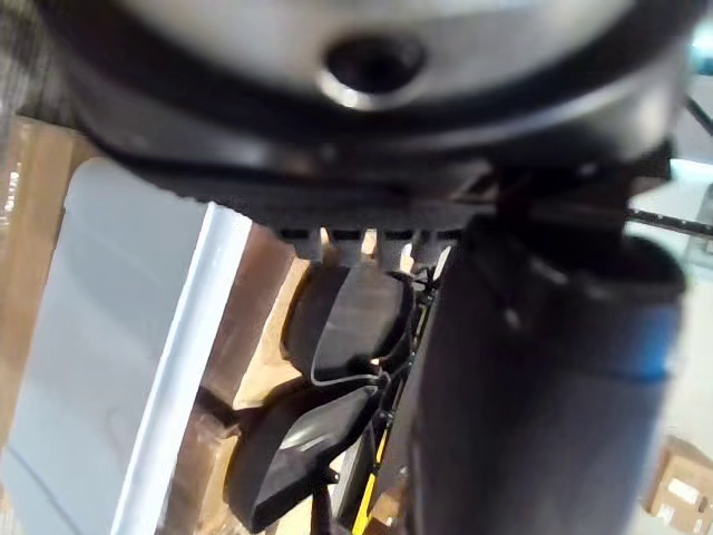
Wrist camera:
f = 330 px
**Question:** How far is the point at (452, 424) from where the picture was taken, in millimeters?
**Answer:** About 57 mm.

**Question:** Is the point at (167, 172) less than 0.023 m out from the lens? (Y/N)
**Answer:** N

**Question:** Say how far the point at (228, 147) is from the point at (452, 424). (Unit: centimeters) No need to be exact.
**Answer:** They're about 6 cm apart.

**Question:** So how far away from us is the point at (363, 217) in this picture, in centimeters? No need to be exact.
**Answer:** Its depth is about 8 cm.

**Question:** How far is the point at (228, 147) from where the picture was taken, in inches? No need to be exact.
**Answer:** Estimated at 2 in.

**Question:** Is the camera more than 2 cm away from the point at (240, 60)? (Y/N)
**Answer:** Y

